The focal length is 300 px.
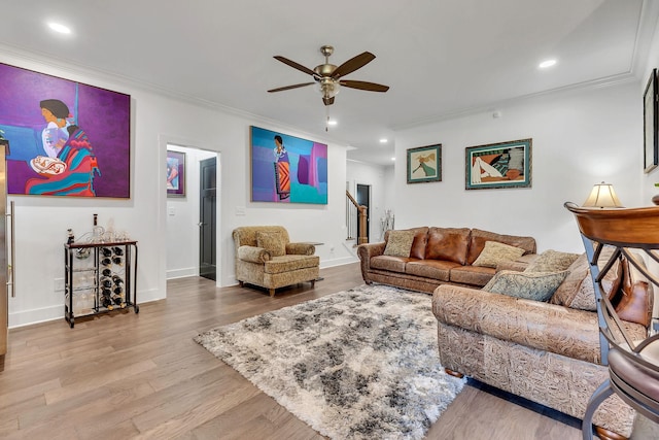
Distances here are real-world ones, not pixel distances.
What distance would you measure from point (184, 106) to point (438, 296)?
13.4 ft

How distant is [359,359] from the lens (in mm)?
2318

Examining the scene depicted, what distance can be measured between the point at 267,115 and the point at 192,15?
2.56 metres

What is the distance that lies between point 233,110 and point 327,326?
11.7 ft

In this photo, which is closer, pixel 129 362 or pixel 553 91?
pixel 129 362

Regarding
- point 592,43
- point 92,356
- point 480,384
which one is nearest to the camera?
point 480,384

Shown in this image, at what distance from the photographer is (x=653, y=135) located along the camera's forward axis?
8.91 ft

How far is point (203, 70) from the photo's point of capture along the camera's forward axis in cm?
342

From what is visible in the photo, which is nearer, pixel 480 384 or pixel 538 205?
pixel 480 384

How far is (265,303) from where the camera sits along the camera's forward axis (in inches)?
150

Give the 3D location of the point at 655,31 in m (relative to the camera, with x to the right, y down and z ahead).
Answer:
(2.82, -1.63, 2.61)

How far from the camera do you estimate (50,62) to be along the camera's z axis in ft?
10.3

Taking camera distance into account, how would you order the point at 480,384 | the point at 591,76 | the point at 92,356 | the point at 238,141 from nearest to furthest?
1. the point at 480,384
2. the point at 92,356
3. the point at 591,76
4. the point at 238,141

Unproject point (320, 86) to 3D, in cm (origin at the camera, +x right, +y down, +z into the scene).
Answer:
(-9, -133, 299)

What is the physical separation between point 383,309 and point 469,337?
1.65 meters

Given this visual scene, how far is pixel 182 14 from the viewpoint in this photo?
2.46 m

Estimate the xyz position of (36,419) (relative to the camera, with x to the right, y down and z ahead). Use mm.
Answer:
(-1625, 1108, 1669)

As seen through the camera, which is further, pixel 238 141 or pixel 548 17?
pixel 238 141

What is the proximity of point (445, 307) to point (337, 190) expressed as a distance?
4904 mm

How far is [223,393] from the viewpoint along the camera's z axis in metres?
1.93

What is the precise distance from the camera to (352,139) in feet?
21.6

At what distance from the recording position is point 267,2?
7.63ft

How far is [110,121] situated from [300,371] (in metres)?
3.54
